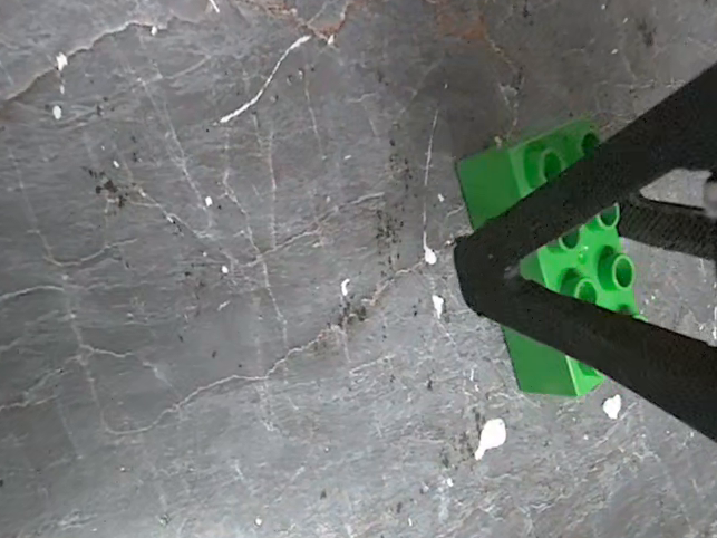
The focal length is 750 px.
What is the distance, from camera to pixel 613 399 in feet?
0.793

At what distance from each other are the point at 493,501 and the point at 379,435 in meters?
0.043

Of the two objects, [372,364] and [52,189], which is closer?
[52,189]

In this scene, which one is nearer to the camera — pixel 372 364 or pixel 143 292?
pixel 143 292

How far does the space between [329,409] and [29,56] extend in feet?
0.324

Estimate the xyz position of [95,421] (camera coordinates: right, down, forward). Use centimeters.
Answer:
(-5.4, 2.9, 14.4)

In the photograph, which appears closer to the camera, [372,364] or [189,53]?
[189,53]

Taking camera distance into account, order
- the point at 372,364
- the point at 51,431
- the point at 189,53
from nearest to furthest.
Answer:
the point at 51,431
the point at 189,53
the point at 372,364

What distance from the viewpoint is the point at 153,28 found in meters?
0.157

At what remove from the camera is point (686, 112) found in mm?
133

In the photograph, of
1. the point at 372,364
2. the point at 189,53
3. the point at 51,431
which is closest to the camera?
the point at 51,431

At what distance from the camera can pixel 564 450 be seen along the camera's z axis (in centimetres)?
22.8

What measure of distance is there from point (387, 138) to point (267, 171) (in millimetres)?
37

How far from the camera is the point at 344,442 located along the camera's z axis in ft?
0.593

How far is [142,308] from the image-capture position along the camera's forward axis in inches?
5.98

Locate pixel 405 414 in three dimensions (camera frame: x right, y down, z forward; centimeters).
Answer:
(1.0, 3.5, 19.3)

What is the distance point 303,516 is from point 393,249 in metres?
0.066

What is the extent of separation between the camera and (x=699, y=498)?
0.871ft

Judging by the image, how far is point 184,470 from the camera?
15.5 centimetres

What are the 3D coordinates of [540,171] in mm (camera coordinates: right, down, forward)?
(44, -23, 201)

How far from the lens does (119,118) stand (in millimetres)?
151

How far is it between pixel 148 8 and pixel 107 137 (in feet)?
0.094

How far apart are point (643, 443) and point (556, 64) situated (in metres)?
0.112
